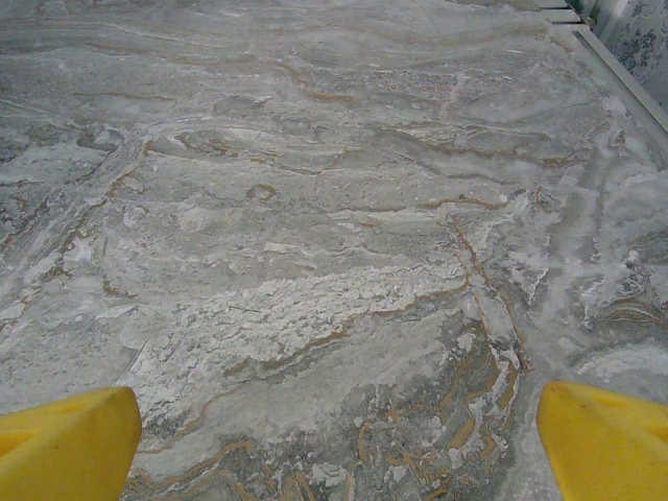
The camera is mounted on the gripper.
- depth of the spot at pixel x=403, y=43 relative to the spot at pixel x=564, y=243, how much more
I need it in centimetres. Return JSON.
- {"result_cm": 10.4}
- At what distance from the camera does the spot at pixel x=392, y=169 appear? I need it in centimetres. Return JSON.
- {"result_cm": 22.2}
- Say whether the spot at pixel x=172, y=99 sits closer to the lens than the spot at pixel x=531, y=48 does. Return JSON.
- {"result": true}
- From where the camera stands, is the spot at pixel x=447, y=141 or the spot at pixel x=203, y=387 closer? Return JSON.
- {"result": "spot at pixel x=203, y=387"}
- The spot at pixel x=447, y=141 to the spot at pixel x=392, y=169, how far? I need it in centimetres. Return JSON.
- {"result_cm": 4.2}
